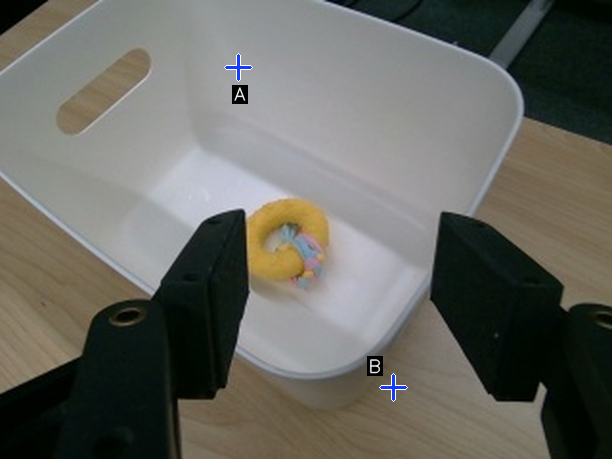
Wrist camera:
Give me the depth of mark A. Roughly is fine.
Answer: 0.33 m
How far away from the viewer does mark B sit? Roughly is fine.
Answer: 0.27 m
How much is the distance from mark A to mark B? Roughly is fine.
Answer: 0.26 m
